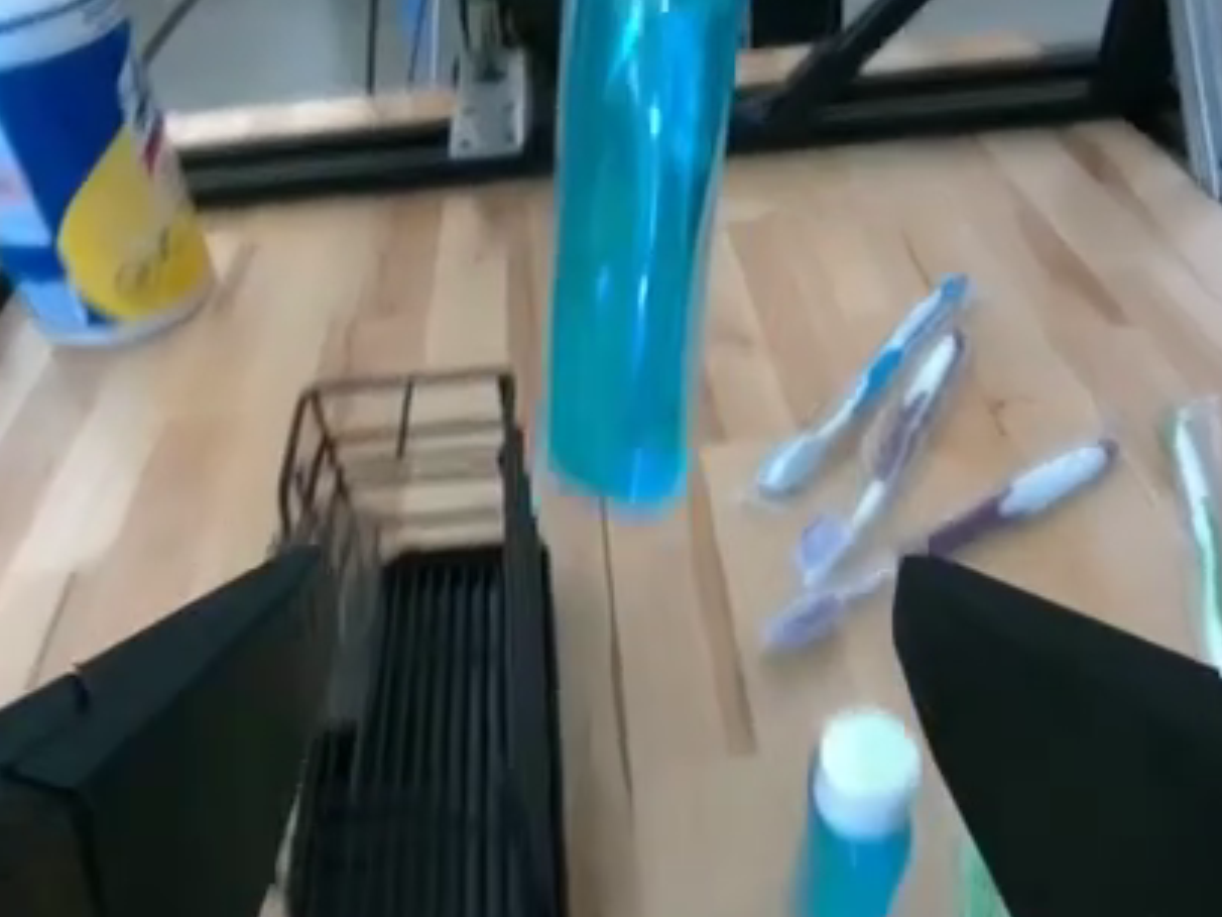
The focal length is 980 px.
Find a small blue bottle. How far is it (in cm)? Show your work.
Position in the image: (863, 785)
Opposite edges: (809, 828), (908, 841)
Apparent size = sqrt((908 - 809)^2 + (841 - 828)^2) = 100 px
Physical size ≈ 2.4 cm
Depth = focal length * physical size / apparent size = 980 * 2.4 / 100 = 23.5 cm
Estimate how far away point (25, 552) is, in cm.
47.3
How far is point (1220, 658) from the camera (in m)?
0.356
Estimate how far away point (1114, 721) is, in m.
0.073
